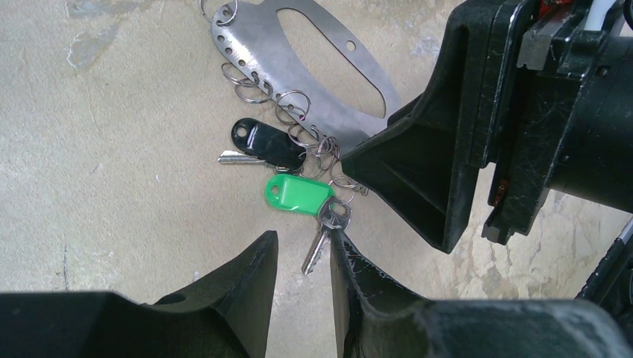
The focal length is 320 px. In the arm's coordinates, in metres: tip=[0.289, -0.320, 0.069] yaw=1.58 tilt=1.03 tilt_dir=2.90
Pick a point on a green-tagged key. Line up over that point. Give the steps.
Green-tagged key: pixel (297, 194)
Spot straight below the gripper: (274, 234)
Offset right in the image: about 0.012 m
Offset up in the image: about 0.025 m
Image right, in the arm's axes = (cos(yaw), sin(yaw)) = (cos(1.58), sin(1.58)) = (-0.009, 1.000)
Image up, in the arm's axes = (-sin(yaw), cos(yaw)) = (-1.000, -0.009)
Move = offset right * image right + offset up * image up = 0.012 * (-0.009, 1.000) + 0.025 * (-1.000, -0.009) = (-0.025, 0.012) m
Target = tip + move = (0.289, -0.320) + (-0.025, 0.012) = (0.264, -0.308) m
Length of the move = sqrt((-0.025)^2 + 0.012^2) = 0.028 m
Lined up before moving (within 0.02 m)? 0.028 >= 0.02, so no
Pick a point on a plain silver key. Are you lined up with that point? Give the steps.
Plain silver key: pixel (333, 220)
Spot straight below the gripper: (274, 234)
Offset right in the image: about 0.040 m
Offset up in the image: about 0.009 m
Image right, in the arm's axes = (cos(yaw), sin(yaw)) = (cos(1.58), sin(1.58)) = (-0.009, 1.000)
Image up, in the arm's axes = (-sin(yaw), cos(yaw)) = (-1.000, -0.009)
Move = offset right * image right + offset up * image up = 0.040 * (-0.009, 1.000) + 0.009 * (-1.000, -0.009) = (-0.009, 0.040) m
Target = tip + move = (0.289, -0.320) + (-0.009, 0.040) = (0.280, -0.280) m
Length of the move = sqrt((-0.009)^2 + 0.040^2) = 0.041 m
Lined up (within 0.02 m)? 0.041 >= 0.02, so no
